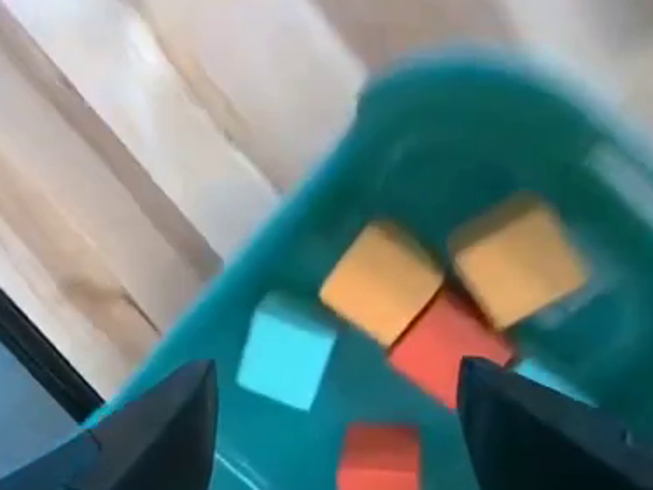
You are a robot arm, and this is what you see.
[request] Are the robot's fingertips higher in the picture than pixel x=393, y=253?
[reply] No.
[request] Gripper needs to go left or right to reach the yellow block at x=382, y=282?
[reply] Right.
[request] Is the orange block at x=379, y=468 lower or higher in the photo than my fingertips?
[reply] Lower.
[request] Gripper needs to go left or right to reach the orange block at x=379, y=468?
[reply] Right.
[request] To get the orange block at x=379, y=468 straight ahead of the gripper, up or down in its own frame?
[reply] Down.
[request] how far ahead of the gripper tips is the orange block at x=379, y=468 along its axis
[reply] 7.3 cm.
